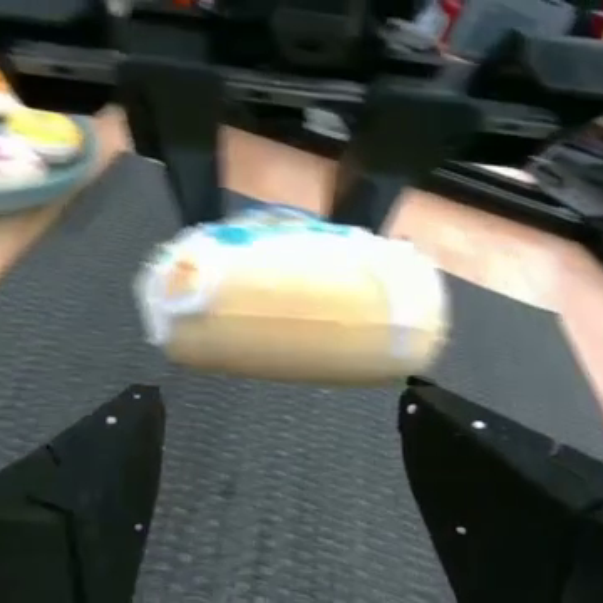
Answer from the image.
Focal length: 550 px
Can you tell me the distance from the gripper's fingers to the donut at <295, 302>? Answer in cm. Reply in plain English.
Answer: Straight-line range from the fingertips to the donut at <295, 302>: 2.2 cm.
